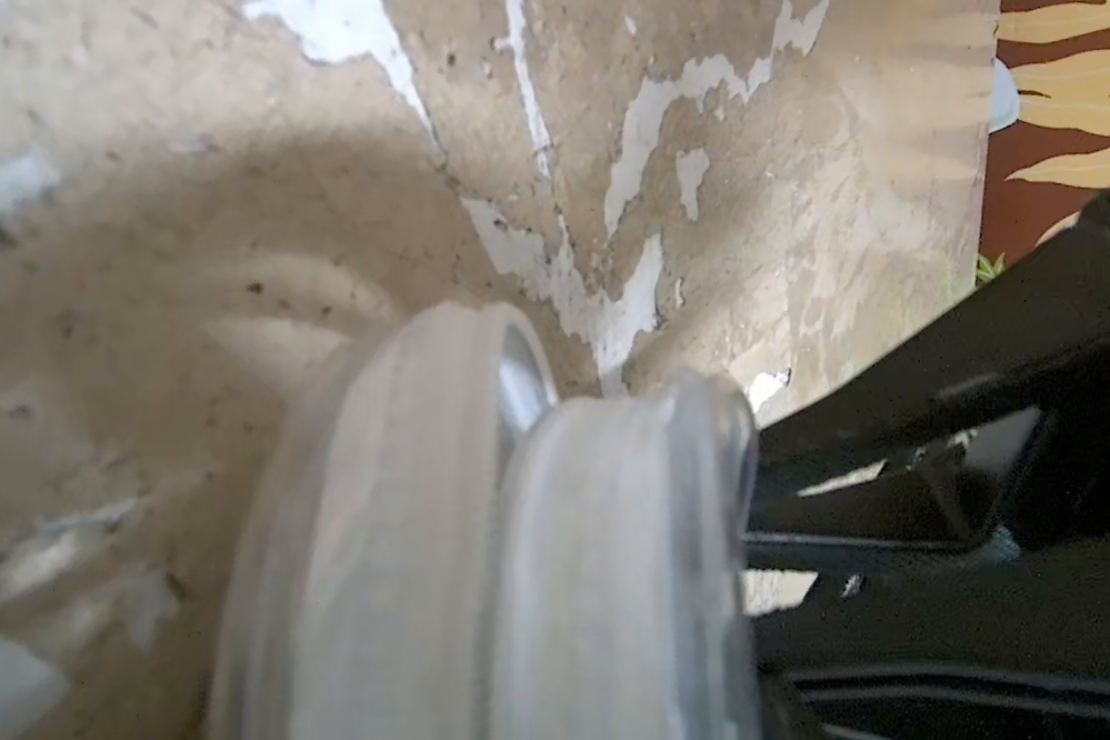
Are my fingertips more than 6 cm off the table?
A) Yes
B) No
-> B) No
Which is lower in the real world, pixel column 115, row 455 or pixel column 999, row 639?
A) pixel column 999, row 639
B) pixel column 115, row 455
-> B) pixel column 115, row 455
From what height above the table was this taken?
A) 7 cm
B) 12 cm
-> A) 7 cm
